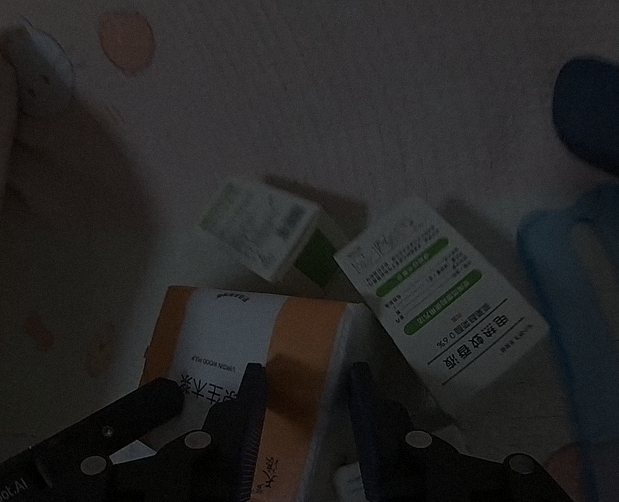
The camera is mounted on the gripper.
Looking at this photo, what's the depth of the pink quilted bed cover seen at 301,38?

16.8 centimetres from the camera.

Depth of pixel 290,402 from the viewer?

11.6 centimetres, roughly.

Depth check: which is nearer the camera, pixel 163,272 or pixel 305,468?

Pixel 305,468 is nearer the lens.

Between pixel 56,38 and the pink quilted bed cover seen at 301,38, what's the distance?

approx 21.7 centimetres

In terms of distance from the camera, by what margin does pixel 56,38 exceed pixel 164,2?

The gap is 2.8 centimetres.

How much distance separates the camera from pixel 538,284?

13.5 centimetres, roughly.

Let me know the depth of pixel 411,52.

About 15.5 centimetres from the camera.

